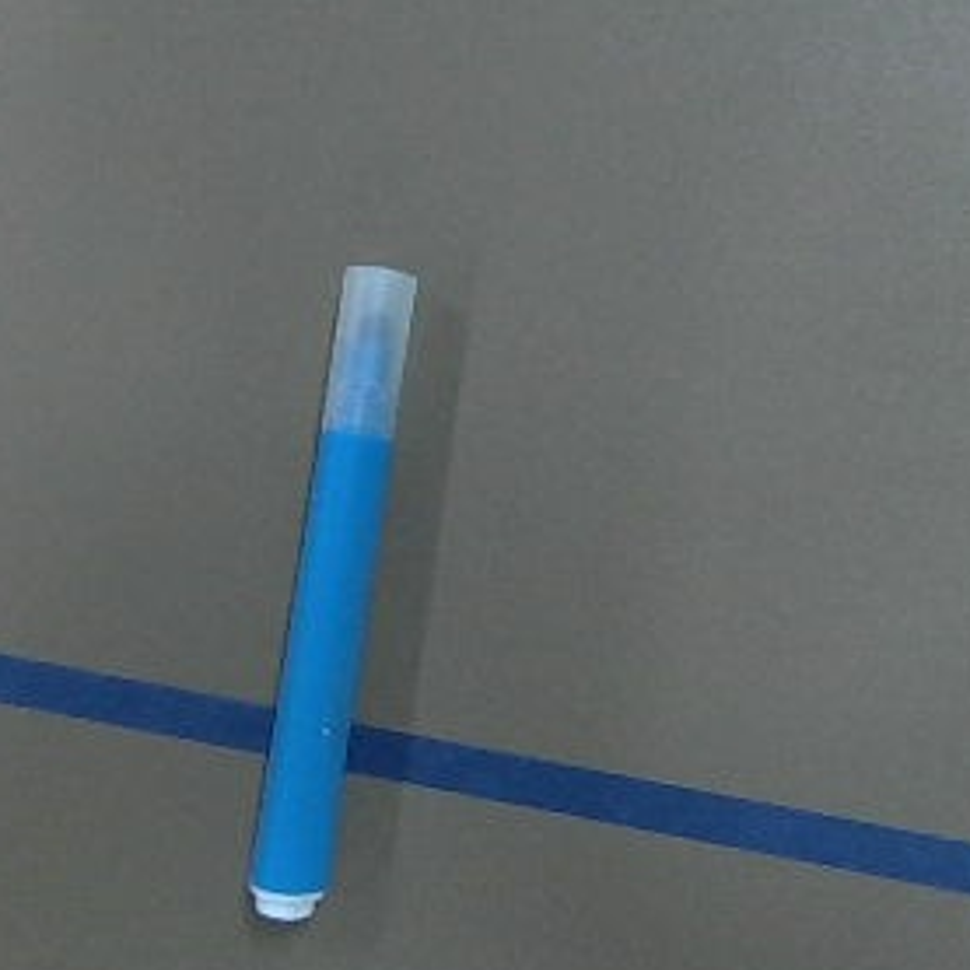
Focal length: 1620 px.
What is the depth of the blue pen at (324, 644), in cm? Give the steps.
Physical span ≈ 13.3 cm
Edge pixels: (284, 917), (380, 266)
Apparent span = sqrt((380 - 284)^2 + (917 - 266)^2) = 658 px
Distance from the camera = focal length * physical span / apparent span = 1620 * 13.3 / 658 = 32.7 cm
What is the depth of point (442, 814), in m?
0.336
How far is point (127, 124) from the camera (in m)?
0.359
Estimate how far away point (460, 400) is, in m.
0.346
